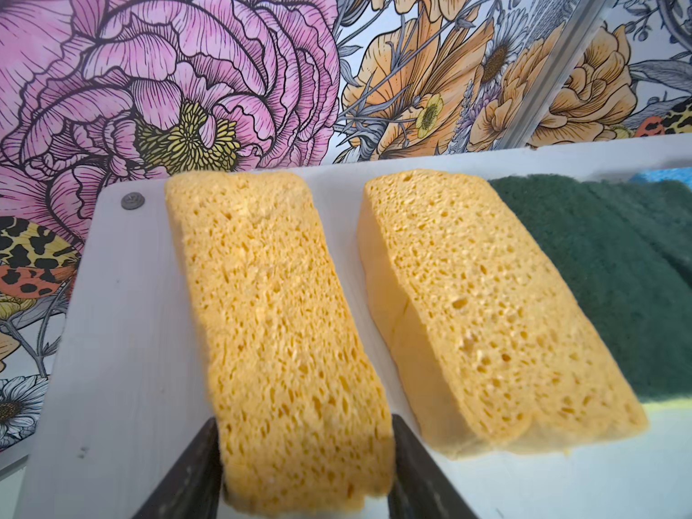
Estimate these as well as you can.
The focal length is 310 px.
1. Distance of the dark green scrub sponges at pixel (634,281) from the gripper fingertips?
5.9 in
2. How far forward along the approach axis does the orange sponge at pixel (271,306) sit relative to the gripper's fingertips?
0.7 in
3. sideways and vertical correction to aim the gripper at the orange sponge at pixel (271,306)?
0.4 in left, 1.3 in up
